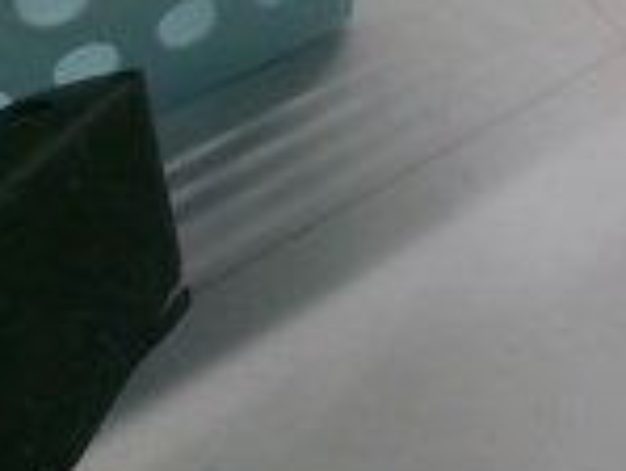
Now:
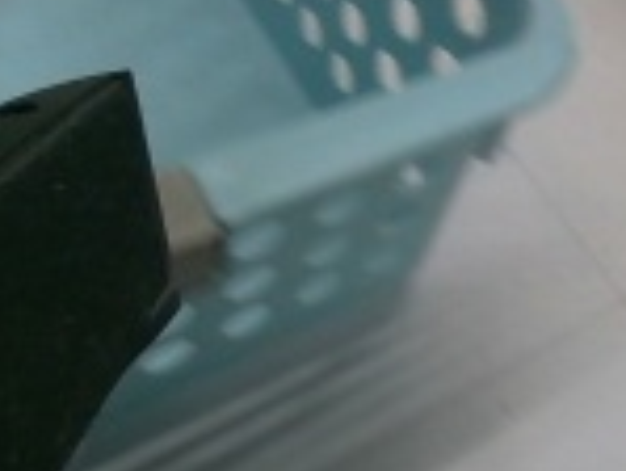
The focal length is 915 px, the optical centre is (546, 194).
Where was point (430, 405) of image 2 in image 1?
[372, 181]
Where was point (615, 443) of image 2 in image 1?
[618, 217]
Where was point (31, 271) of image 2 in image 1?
on the gripper
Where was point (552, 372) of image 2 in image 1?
[533, 134]
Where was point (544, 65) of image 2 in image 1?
out of view
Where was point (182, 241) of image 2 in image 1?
out of view
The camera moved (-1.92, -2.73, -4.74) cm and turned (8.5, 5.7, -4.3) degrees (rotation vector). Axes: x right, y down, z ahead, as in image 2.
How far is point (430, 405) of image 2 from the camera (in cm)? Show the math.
Same point in image 1: (372, 181)
Lens distortion: small
Without the rotation = (372, 181) rotated by (-8.5, -5.7, 4.3) degrees = (270, 302)
Disparity in x = 270 - 430 = -160 px
Pixels from centre = 270 - 546 = -276 px
Depth = (focal length * move right - pixels from centre * move ahead) / disparity = (915 * (-1.92) - (-276) * (-4.74)) / (-160) = (-1756.8 - 1308.24) / (-160) = -3065.04 / (-160) = 19.2 cm
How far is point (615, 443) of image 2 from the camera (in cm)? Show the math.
Same point in image 1: (618, 217)
Lens distortion: small
Without the rotation = (618, 217) rotated by (-8.5, -5.7, 4.3) degrees = (520, 356)
Disparity in x = 520 - 615 = -95 px
Pixels from centre = 520 - 546 = -26 px
Depth = (focal length * move right - pixels from centre * move ahead) / disparity = (915 * (-1.92) - (-26) * (-4.74)) / (-95) = (-1756.8 - 123.24) / (-95) = -1880.04 / (-95) = 19.8 cm
